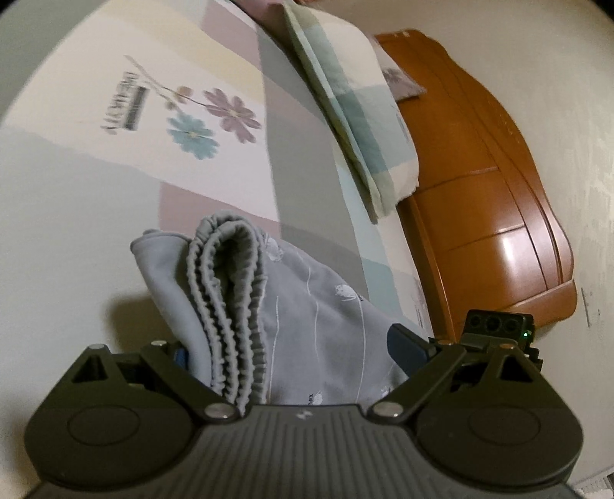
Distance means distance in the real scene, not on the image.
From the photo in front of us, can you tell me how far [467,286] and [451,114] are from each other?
775 mm

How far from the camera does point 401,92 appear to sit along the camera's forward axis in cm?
109.9

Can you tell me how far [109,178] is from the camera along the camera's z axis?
0.192 meters

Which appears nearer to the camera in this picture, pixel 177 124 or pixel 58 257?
pixel 58 257

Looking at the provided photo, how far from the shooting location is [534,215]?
824 mm

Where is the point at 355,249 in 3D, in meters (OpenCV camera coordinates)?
(0.104, -0.017, 0.559)

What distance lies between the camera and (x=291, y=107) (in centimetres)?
55.6

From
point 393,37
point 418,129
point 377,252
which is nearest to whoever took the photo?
point 377,252

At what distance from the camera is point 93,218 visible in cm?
17.3

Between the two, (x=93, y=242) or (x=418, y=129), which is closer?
(x=93, y=242)

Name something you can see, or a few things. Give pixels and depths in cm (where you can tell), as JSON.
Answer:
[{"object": "big bed", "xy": [77, 230], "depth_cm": 15.8}, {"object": "wooden headboard", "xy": [499, 215], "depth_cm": 87.6}, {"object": "stretchy waistband", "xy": [230, 292]}, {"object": "folded blanket", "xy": [353, 100], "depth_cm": 67.0}]

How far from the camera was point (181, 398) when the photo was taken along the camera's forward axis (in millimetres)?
64

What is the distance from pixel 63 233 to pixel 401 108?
1.361 metres

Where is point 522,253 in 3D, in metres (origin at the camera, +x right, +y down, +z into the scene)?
(0.793, -0.016, 0.812)

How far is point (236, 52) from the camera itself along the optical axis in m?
0.447

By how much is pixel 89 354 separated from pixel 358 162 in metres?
0.748

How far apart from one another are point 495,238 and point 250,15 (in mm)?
1089

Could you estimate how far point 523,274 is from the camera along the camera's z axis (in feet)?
2.602
